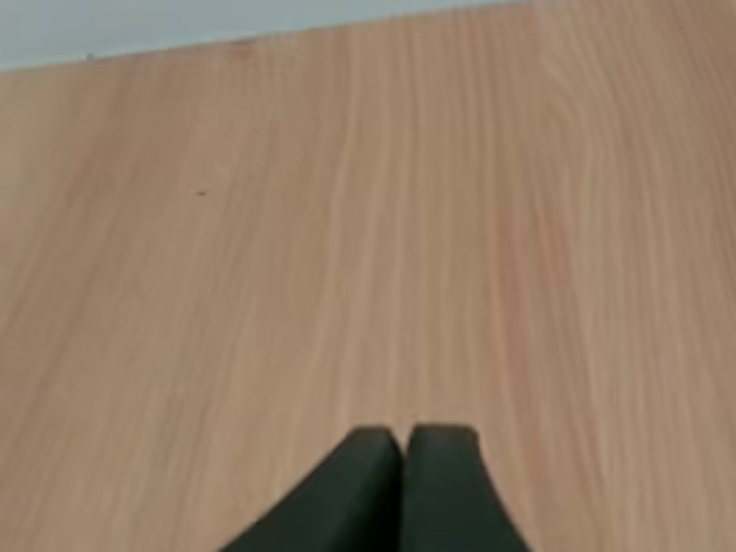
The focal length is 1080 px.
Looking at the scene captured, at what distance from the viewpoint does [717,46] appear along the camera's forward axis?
16.10 inches

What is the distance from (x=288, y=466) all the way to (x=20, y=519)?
0.230ft

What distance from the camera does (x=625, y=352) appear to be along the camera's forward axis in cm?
29.7

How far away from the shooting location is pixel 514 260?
33.6 centimetres

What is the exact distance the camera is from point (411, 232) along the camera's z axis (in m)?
0.359

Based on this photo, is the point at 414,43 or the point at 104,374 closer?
the point at 104,374

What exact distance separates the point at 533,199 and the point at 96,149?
184 millimetres

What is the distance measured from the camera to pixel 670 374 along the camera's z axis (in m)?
0.287

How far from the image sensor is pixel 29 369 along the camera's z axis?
34.7 centimetres

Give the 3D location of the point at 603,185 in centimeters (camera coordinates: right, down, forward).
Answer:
(7.9, -3.0, 35.5)

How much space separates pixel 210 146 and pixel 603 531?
0.233 metres

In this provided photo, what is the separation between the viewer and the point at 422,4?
479 millimetres

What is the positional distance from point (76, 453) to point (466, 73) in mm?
210

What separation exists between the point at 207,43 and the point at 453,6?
112 millimetres

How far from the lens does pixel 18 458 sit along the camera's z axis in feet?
1.045

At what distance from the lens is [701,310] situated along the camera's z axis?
11.91 inches

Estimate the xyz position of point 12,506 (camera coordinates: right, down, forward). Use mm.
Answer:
(-92, 59, 306)

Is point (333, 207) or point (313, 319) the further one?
point (333, 207)

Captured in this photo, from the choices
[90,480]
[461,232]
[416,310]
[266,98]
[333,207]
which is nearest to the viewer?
[90,480]

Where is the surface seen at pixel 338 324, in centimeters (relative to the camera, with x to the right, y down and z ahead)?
(-0.8, 1.4, 33.2)

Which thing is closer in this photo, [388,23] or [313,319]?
[313,319]

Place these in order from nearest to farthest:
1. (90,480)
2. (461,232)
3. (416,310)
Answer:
(90,480) → (416,310) → (461,232)

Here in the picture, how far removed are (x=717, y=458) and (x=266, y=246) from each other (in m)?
0.169
